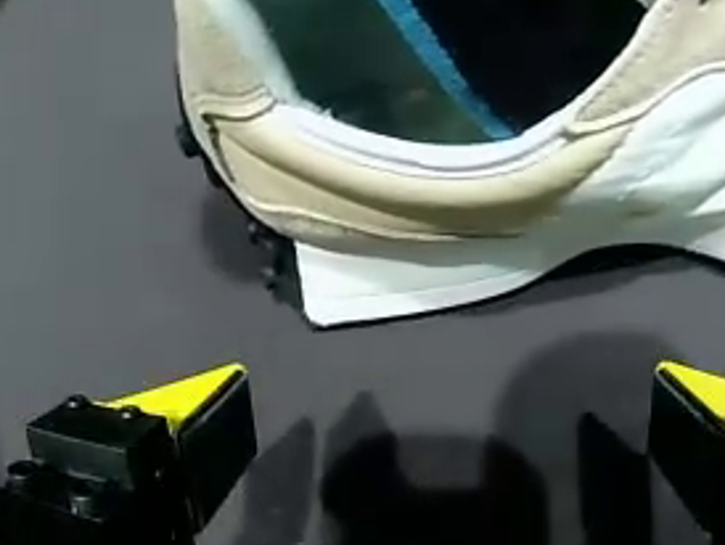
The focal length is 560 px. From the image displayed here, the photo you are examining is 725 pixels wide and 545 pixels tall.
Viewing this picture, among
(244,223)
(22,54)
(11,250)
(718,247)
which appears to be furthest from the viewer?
(22,54)

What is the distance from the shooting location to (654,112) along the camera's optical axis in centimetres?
10.1

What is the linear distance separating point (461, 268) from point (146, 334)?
12.4 centimetres

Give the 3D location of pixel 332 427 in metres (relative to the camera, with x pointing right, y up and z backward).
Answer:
(-0.011, -0.051, -0.181)

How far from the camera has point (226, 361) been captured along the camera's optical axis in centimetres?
19.7

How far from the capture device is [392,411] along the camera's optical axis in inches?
7.02

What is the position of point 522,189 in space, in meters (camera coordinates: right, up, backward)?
(0.033, 0.017, -0.112)

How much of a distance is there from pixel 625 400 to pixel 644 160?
0.285 feet

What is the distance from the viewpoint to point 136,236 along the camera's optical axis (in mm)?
225

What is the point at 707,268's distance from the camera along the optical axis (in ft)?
0.549

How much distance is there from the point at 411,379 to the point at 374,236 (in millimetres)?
61

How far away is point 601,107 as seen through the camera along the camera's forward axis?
9.9cm

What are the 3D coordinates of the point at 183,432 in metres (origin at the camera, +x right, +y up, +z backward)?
(-0.031, -0.028, -0.090)

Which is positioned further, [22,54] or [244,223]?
[22,54]

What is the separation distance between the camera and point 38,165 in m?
0.257

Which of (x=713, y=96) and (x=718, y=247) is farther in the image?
(x=718, y=247)

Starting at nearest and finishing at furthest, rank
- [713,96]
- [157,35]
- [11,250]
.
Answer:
1. [713,96]
2. [11,250]
3. [157,35]

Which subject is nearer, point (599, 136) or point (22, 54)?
point (599, 136)

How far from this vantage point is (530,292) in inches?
7.11

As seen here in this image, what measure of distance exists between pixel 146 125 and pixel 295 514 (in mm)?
182

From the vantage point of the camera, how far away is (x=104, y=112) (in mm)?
258

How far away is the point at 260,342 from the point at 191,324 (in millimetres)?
30

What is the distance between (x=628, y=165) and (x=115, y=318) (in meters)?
0.194
